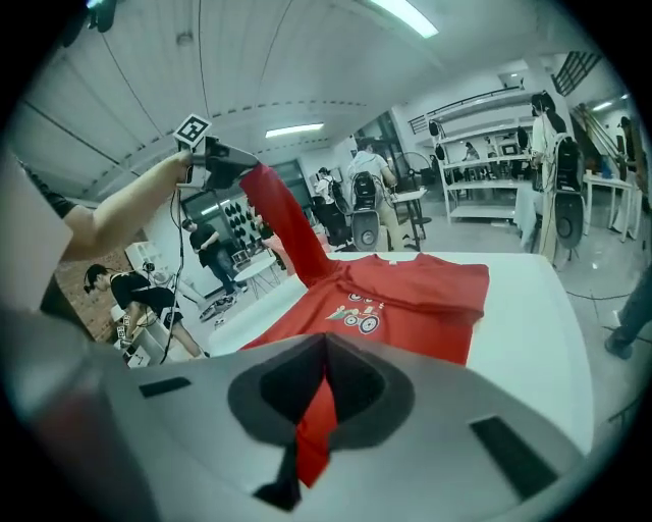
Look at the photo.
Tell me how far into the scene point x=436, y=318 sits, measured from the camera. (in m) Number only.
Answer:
0.216
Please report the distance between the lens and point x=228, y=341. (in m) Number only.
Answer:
0.370
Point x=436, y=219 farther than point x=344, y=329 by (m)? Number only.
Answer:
2.419
